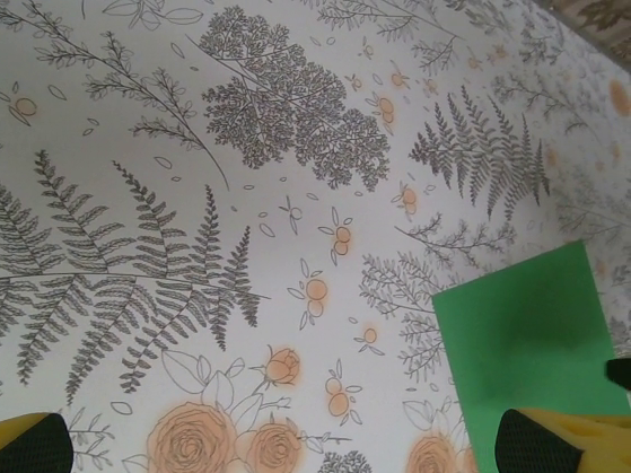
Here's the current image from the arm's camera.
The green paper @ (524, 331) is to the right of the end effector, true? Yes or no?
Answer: yes
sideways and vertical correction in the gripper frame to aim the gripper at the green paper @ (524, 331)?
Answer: 0.174 m right, 0.101 m down
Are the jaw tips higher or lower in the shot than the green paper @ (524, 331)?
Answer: lower
